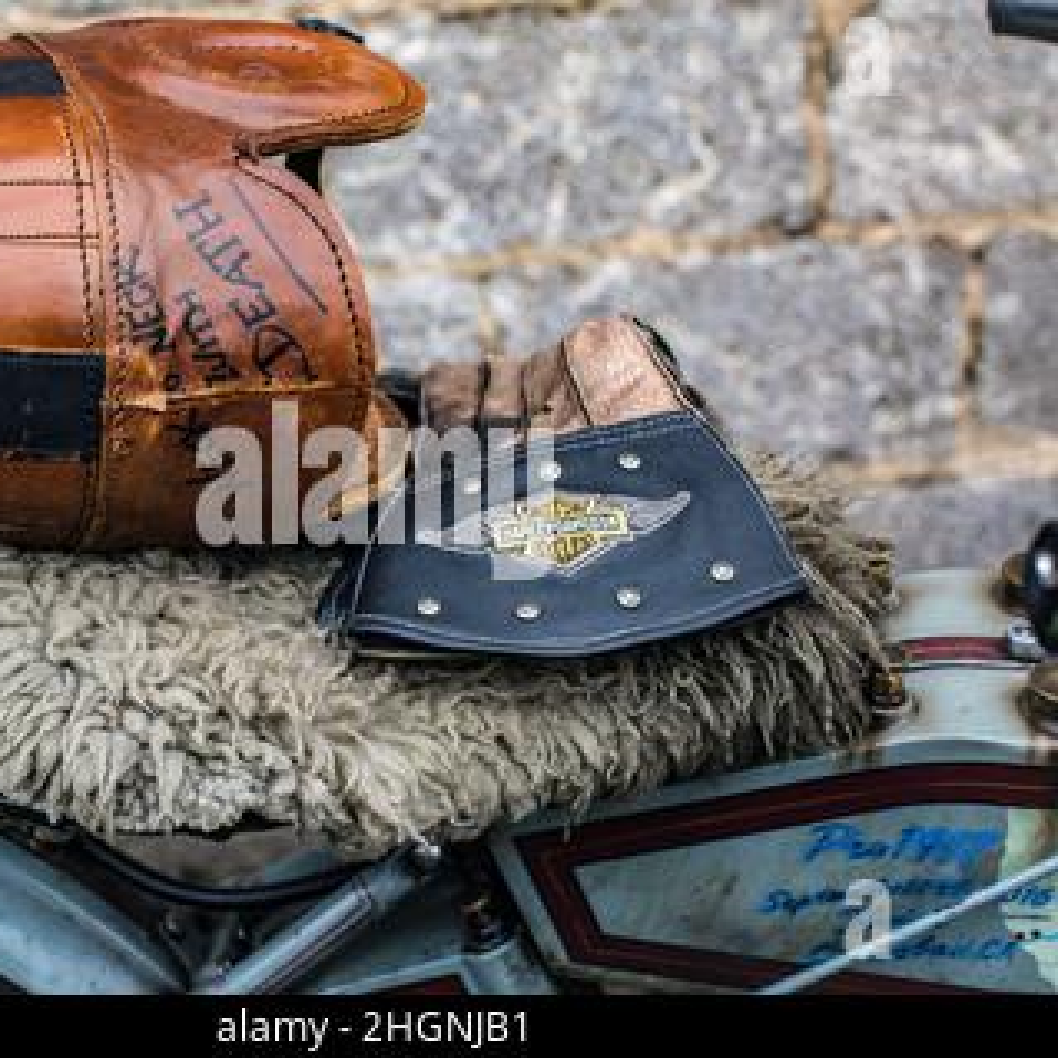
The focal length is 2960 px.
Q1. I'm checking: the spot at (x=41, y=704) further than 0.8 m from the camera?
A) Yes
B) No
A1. A)

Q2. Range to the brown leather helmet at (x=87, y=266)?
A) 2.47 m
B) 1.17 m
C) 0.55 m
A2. B)

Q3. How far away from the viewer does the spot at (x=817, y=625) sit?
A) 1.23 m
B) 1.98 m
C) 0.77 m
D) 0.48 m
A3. A)

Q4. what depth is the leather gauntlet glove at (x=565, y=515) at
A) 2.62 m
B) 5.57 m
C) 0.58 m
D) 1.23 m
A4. D)

